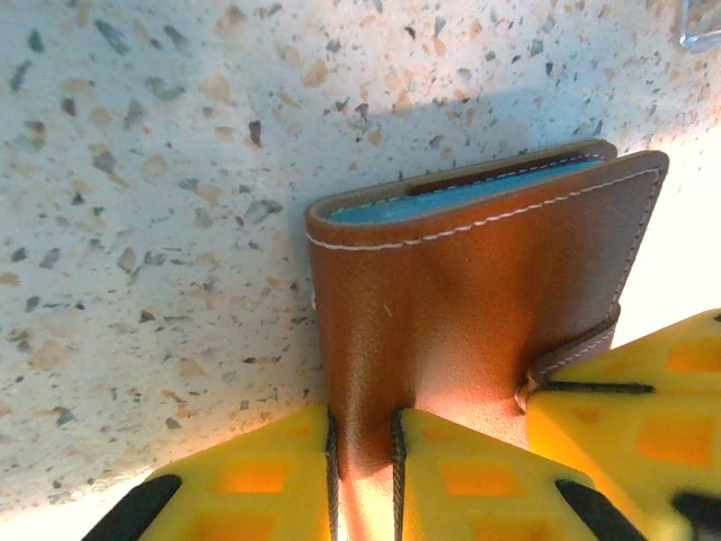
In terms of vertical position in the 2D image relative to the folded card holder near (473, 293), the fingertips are further down.
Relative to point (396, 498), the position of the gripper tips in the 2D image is higher.
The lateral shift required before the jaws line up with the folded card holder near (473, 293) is 1.9 cm right.
